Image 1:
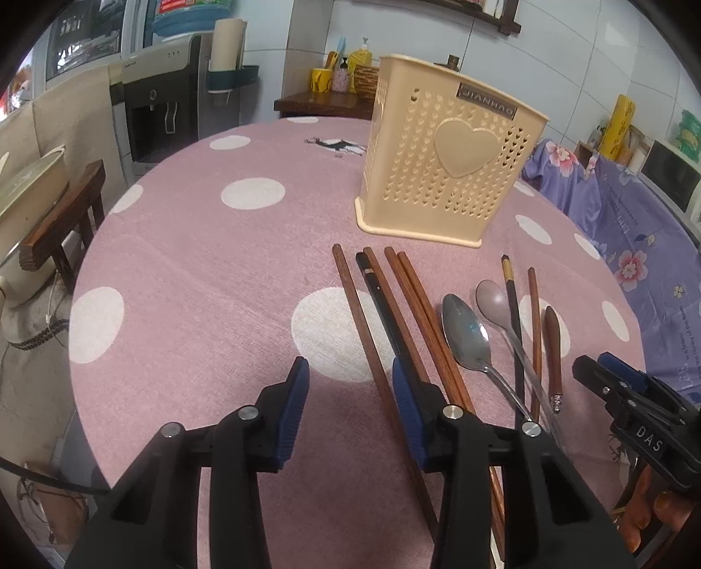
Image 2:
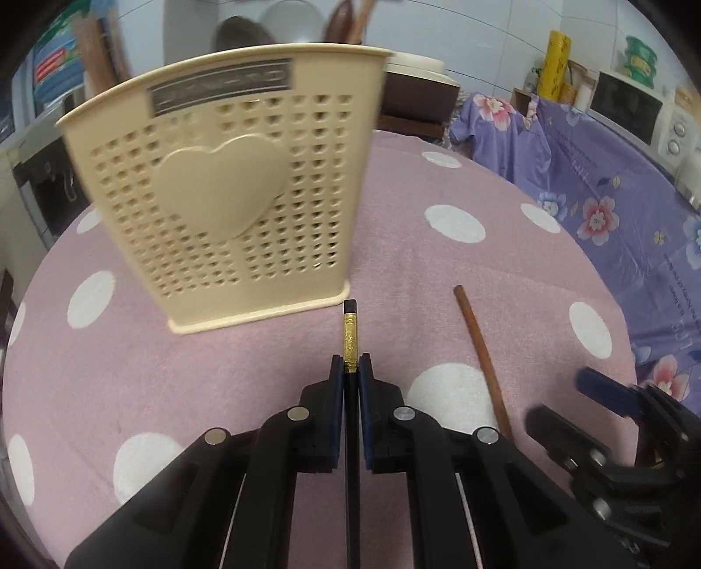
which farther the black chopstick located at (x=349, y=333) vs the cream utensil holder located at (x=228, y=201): the black chopstick
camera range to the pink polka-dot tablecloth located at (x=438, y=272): 214 mm
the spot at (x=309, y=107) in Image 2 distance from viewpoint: 81 mm
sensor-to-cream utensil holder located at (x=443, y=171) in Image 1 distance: 191 mm
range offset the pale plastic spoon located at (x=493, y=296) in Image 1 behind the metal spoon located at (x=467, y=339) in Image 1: 32 mm
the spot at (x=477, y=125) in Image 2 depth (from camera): 560 mm
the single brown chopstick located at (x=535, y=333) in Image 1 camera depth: 187 mm
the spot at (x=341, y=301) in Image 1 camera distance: 180 mm
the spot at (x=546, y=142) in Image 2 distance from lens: 634 mm
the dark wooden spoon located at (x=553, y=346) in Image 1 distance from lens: 174 mm
